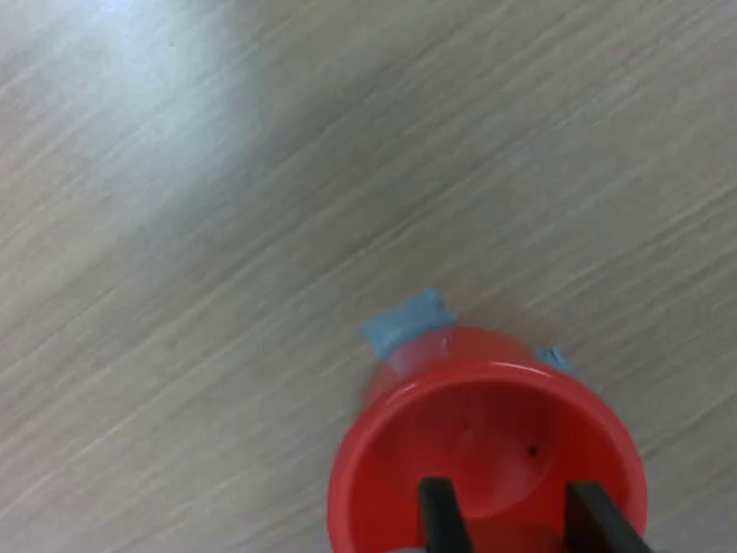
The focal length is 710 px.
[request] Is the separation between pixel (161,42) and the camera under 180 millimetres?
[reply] no
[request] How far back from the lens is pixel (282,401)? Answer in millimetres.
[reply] around 286 millimetres
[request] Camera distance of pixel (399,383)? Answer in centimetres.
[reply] around 21.4 centimetres
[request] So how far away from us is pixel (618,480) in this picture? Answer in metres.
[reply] around 0.219 metres
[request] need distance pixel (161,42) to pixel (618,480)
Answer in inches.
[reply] around 8.5 inches
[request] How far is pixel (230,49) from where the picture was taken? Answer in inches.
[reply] around 10.3 inches
